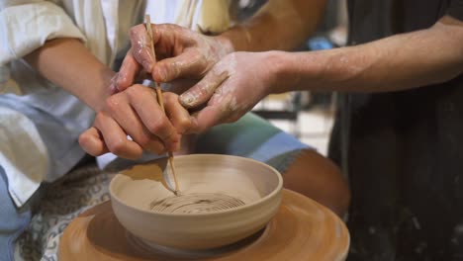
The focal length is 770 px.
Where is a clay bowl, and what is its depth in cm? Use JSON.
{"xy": [199, 204], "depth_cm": 86.0}
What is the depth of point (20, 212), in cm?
91.2
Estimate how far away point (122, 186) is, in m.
0.82
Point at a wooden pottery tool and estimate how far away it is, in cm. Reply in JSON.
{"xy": [162, 104], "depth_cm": 82.4}
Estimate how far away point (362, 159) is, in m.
1.17
